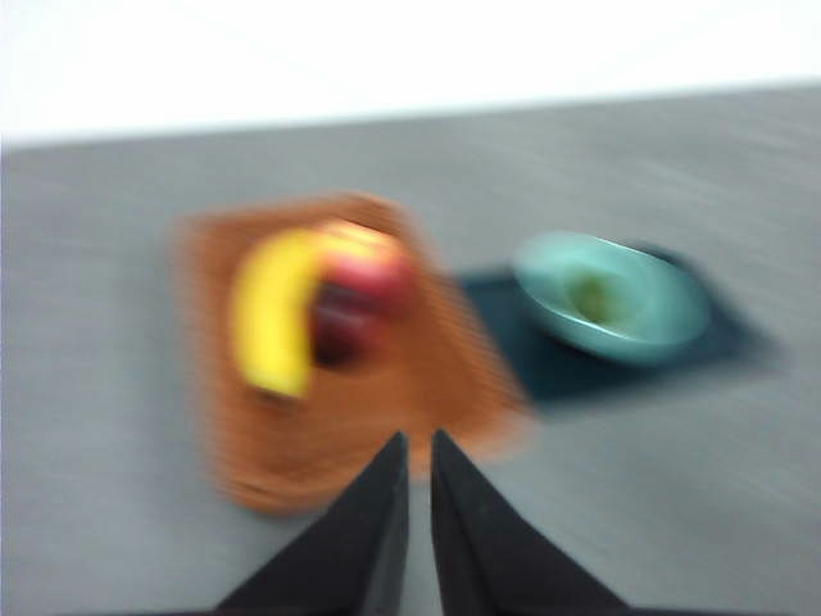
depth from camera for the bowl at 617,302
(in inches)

20.1 in

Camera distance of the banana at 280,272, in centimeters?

49.4 cm

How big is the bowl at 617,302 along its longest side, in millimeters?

186 mm

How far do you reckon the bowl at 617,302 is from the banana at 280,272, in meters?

0.293 m

